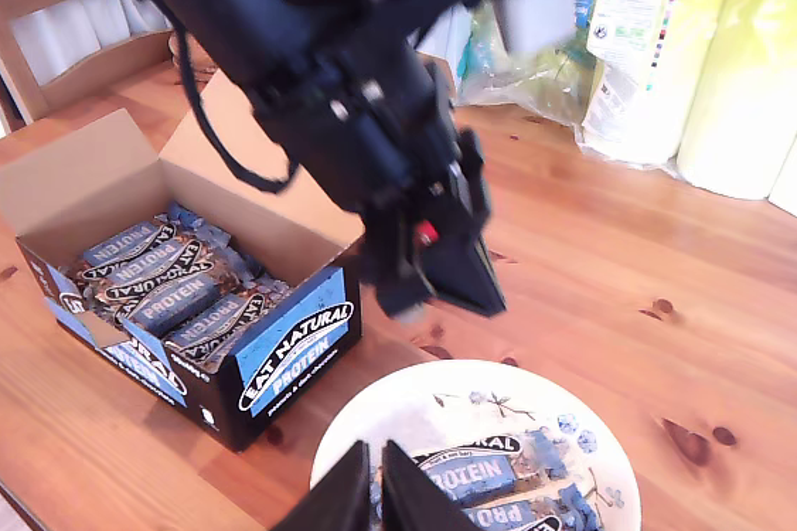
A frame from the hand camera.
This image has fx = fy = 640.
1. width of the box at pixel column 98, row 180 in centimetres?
17.0
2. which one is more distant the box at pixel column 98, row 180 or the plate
box
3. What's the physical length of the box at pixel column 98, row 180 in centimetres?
29.2
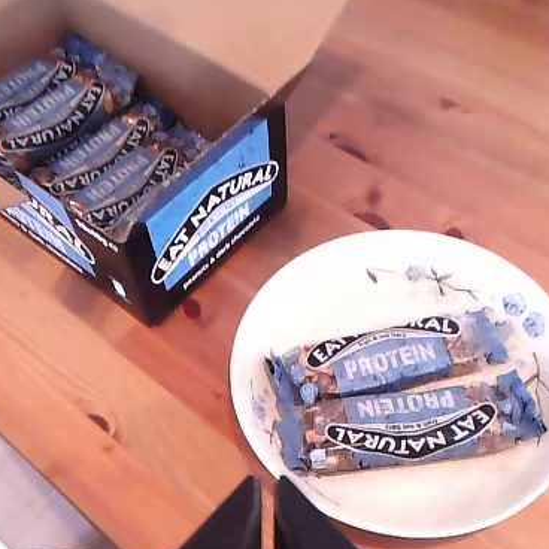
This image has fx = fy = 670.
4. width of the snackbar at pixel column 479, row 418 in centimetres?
4.1
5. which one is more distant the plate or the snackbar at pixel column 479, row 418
plate
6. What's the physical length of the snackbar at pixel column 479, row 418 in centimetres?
13.9
